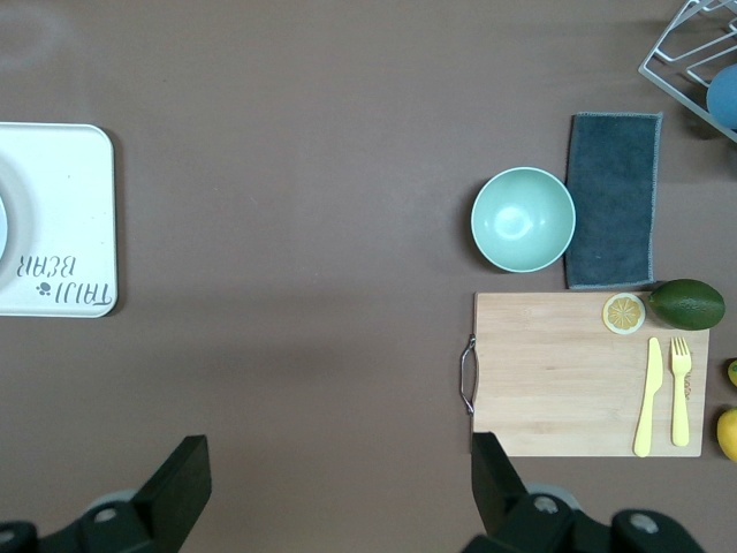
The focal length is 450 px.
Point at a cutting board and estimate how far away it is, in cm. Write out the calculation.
Location: (559, 380)
Edges: (478, 373), (705, 374)
Span in the image = sqrt((705 - 478)**2 + (374 - 373)**2) = 227 px
True span ~ 32.2 cm
Depth = focal length * true span / span in the image = 450 * 32.2 / 227 = 63.8 cm
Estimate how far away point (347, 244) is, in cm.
61.6
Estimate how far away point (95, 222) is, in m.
0.61
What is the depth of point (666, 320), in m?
0.58
